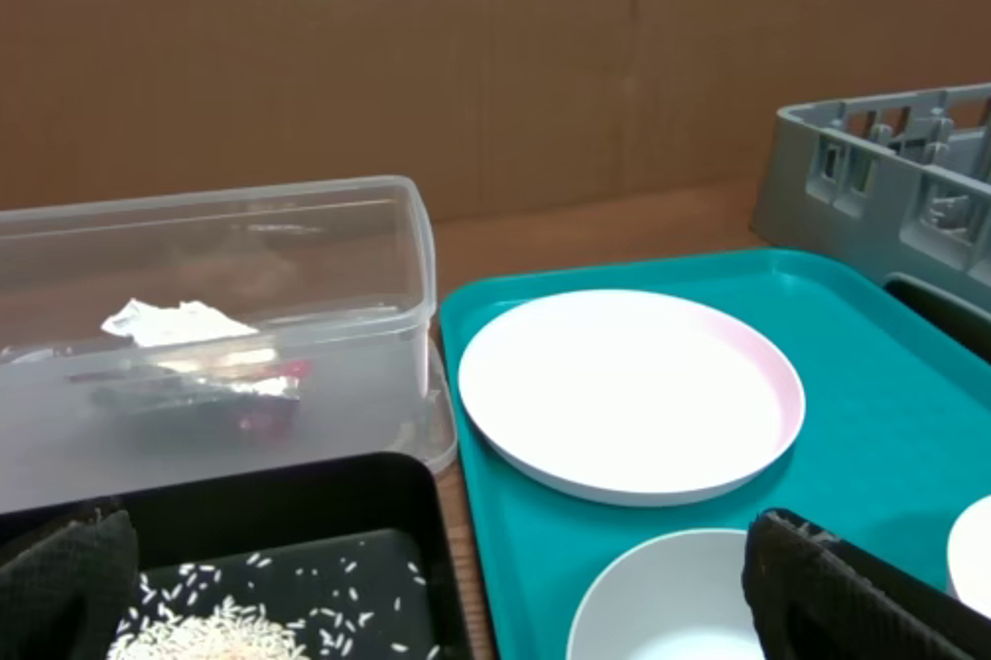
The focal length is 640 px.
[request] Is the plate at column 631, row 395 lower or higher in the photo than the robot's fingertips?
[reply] Higher
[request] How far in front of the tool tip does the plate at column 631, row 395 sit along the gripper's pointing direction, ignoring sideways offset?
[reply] ~24.1 centimetres
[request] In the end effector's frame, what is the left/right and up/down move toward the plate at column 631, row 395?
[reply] Right: 10.9 centimetres / down: 13.7 centimetres
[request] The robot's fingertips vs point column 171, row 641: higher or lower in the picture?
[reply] Higher
